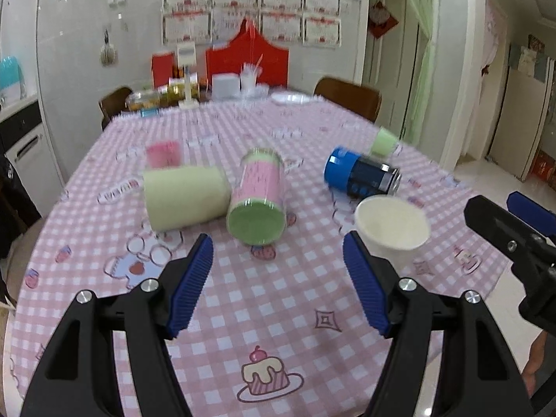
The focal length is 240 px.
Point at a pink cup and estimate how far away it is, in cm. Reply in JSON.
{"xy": [162, 155], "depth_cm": 34.5}
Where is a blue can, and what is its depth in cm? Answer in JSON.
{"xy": [358, 175], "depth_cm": 34.6}
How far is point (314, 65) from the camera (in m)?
1.444
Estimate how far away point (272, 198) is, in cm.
26.5
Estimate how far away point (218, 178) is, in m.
0.295
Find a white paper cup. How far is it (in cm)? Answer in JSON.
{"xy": [391, 226], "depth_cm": 22.2}
